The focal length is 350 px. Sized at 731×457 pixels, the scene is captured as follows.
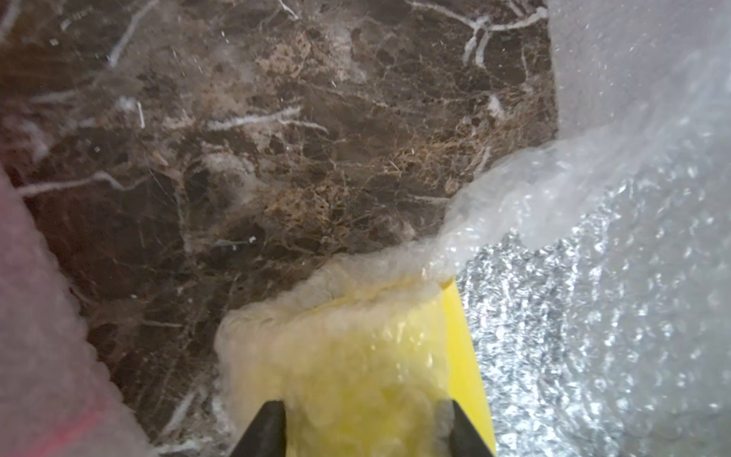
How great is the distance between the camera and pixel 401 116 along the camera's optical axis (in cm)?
19.5

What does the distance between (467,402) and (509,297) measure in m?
0.077

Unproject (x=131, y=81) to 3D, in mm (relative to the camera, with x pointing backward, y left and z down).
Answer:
(-172, 118, -69)

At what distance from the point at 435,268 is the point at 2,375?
16.9cm

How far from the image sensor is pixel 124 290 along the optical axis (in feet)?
0.529

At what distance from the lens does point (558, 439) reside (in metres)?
0.190

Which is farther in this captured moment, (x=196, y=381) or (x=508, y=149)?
(x=508, y=149)

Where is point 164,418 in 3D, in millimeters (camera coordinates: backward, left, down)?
(-159, 92, 81)

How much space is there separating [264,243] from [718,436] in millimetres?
275

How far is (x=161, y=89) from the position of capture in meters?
0.174

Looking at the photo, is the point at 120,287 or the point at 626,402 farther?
the point at 626,402

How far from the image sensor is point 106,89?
169mm

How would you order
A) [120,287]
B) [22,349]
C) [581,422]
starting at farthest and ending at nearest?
[581,422] > [120,287] > [22,349]

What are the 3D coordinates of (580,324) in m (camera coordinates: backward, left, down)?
(-0.195, -0.117, 0.049)

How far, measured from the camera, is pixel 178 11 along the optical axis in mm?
180

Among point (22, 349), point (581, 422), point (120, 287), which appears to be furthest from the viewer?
point (581, 422)

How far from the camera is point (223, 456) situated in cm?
16.1

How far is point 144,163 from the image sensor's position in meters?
0.169

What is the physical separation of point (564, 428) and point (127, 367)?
22.1 cm

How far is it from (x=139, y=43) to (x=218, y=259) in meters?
0.111

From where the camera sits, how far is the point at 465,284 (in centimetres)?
19.0

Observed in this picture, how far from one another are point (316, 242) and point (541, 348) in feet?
0.434

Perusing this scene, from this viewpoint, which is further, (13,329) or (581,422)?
(581,422)
